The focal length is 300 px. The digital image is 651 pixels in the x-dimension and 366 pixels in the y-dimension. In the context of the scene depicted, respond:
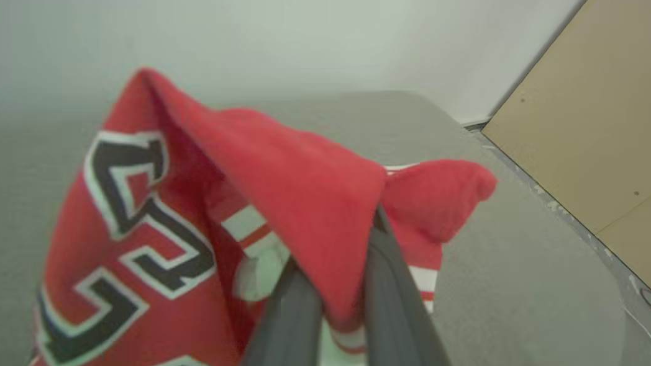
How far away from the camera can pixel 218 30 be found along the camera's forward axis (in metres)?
0.427

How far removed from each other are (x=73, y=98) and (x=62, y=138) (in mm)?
159

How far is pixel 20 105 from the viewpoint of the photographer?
0.358 meters

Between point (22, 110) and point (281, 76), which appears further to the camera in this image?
point (281, 76)

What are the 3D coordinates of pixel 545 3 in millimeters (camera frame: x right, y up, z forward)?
(666, 548, 840)

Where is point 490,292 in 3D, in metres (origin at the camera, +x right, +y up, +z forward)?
(0.179, -0.119, 0.314)

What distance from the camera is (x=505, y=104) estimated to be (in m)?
1.138

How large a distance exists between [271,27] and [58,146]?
0.329 meters

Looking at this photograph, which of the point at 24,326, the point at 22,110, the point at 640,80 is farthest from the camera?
the point at 640,80

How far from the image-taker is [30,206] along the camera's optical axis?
0.211 meters

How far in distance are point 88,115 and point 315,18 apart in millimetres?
367

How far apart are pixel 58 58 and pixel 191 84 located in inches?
6.16

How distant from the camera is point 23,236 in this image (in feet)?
0.638

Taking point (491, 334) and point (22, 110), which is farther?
point (22, 110)

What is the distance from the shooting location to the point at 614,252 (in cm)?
91.9

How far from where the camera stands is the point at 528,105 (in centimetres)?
107.1

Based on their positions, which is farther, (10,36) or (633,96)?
(633,96)

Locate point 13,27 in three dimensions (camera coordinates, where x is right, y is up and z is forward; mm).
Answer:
(-330, 164, 306)

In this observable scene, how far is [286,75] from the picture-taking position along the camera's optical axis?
548mm

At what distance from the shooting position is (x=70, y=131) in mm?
282

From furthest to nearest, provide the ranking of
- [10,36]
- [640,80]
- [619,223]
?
[619,223] > [640,80] > [10,36]

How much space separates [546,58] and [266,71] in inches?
40.55

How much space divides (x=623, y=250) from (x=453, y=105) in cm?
74.4
